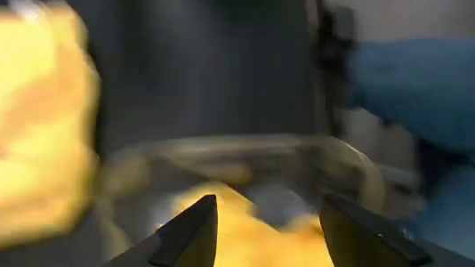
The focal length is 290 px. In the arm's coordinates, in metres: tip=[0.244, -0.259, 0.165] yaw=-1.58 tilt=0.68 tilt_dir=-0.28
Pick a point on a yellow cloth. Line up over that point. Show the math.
Yellow cloth: at (26, 93)
Where the gripper would land: (213, 233)
Gap right in the picture ≈ -0.169 m
Gap up in the picture ≈ 0.112 m
Picture right, in the arm's axes = (cos(yaw), sin(yaw)) = (cos(-1.58), sin(-1.58)) = (-0.009, -1.000)
Picture up, in the arm's axes = (-sin(yaw), cos(yaw)) = (1.000, -0.009)
Move = gap right × picture right + gap up × picture up = -0.169 × (-0.009, -1.000) + 0.112 × (1.000, -0.009) = (0.114, 0.168) m
New position = tip + move = (0.244, -0.259) + (0.114, 0.168) = (0.358, -0.091) m
Length of the move = √(0.114² + 0.168²) = 0.203 m
Lined up before moving (within 0.02 m)? 0.203 ≥ 0.02, so no
